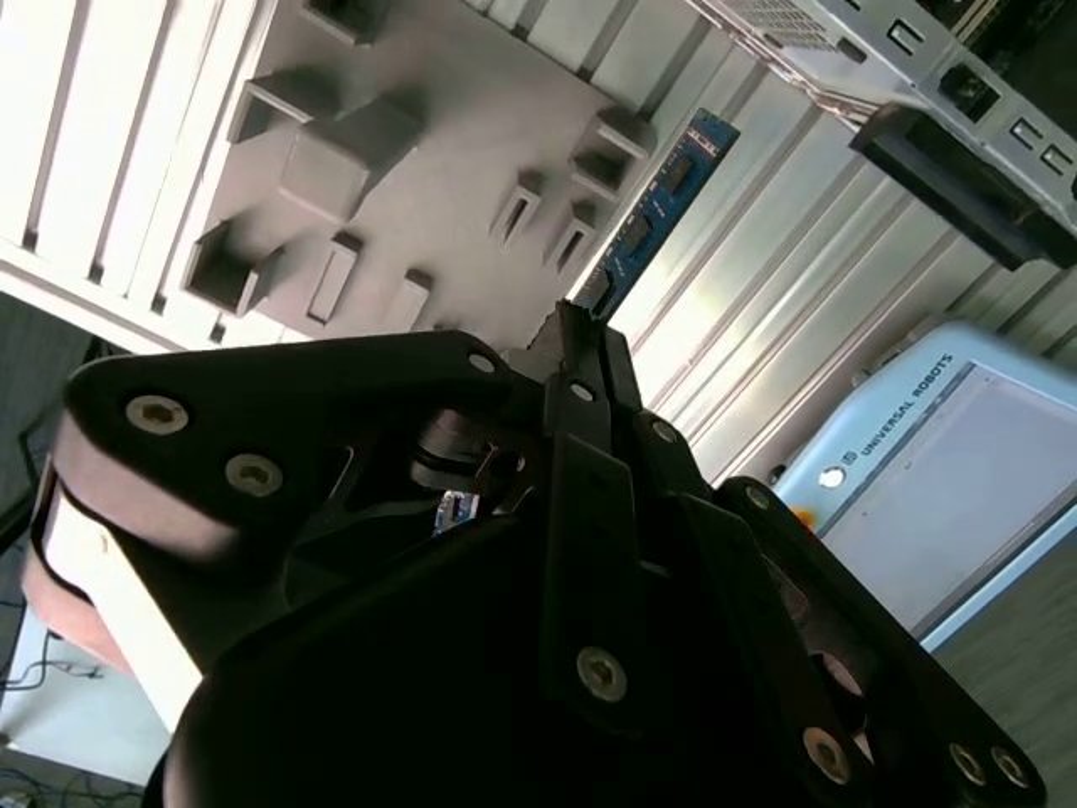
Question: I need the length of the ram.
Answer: 2 inches or so.

